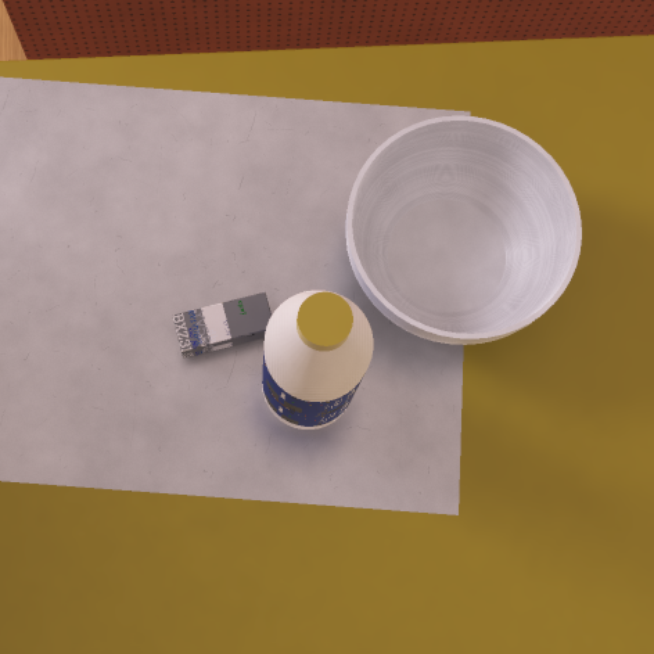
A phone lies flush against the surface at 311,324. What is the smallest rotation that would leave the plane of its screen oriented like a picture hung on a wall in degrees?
About 90 deg.
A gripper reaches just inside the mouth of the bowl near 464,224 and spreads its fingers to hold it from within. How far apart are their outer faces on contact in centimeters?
About 15 centimeters.
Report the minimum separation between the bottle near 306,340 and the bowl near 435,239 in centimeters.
About 3 centimeters.
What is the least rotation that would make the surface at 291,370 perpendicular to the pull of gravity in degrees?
About 63 deg.
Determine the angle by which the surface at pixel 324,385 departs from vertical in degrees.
About 27 deg.
